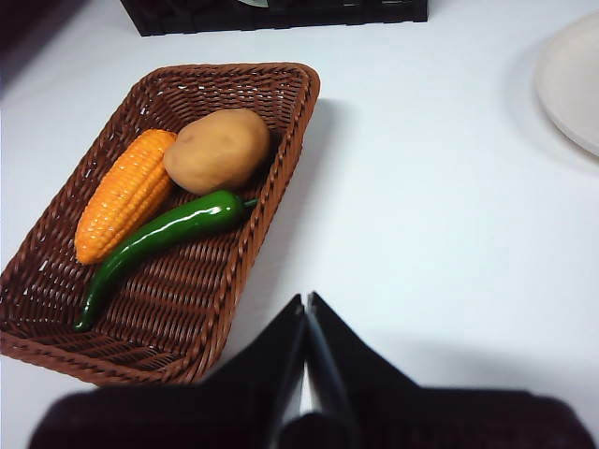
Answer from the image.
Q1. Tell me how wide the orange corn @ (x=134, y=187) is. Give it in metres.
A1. roughly 0.05 metres

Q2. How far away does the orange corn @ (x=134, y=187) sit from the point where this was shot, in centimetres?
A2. roughly 35 centimetres

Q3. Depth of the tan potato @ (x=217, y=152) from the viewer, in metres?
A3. roughly 0.33 metres

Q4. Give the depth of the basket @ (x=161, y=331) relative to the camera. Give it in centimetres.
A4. roughly 31 centimetres

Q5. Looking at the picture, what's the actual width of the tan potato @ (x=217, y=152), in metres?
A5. roughly 0.06 metres

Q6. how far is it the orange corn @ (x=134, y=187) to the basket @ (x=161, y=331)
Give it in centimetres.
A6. roughly 12 centimetres

